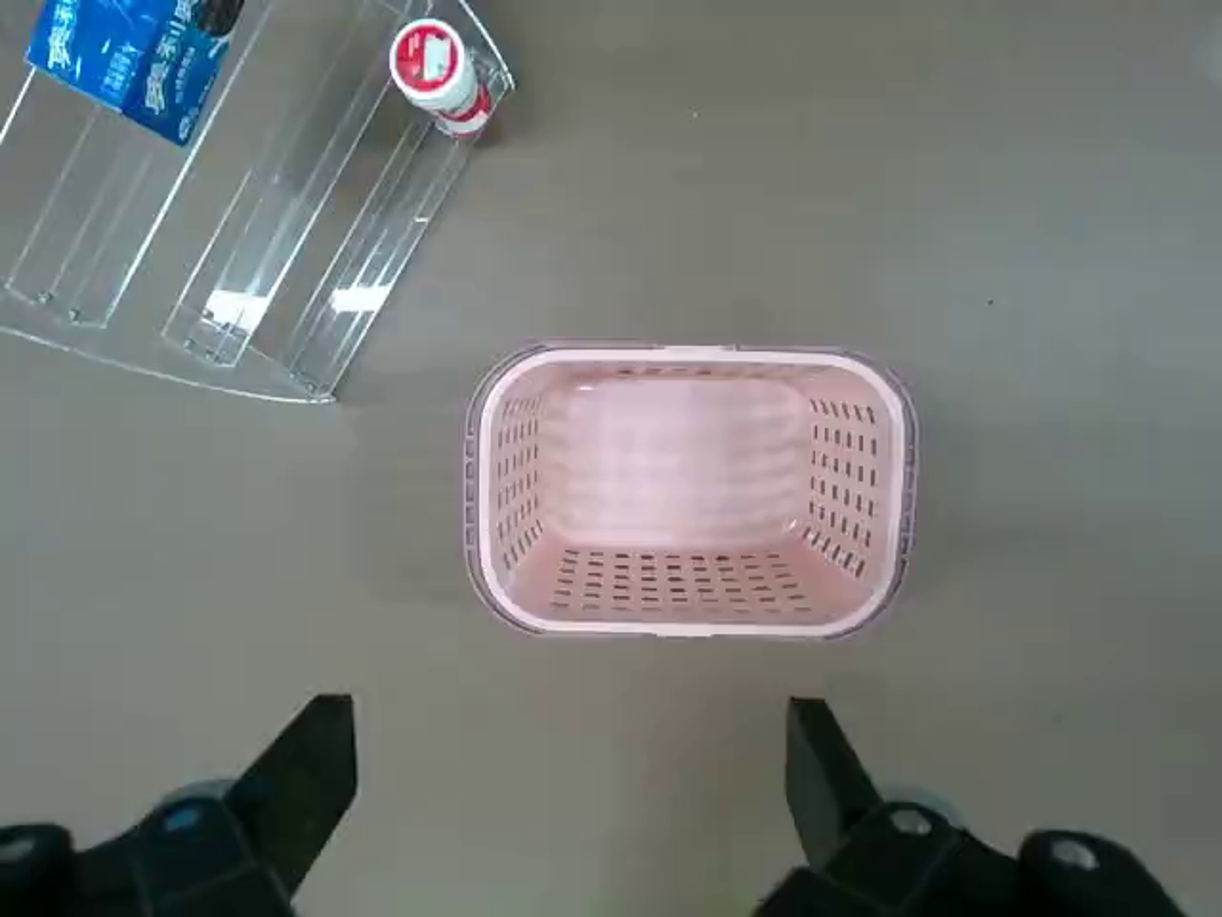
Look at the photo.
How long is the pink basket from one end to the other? The estimate for the length of the pink basket is 30.1 cm.
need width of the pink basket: Side to side, the width of the pink basket is about 19.9 cm.
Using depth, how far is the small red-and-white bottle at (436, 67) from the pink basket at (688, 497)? Measured point to point, the small red-and-white bottle and the pink basket are 39.1 cm apart.
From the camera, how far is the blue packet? The blue packet sits 37.8 cm from the camera.
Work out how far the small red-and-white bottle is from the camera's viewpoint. From where the picture was taken, the small red-and-white bottle is about 51.1 cm away.
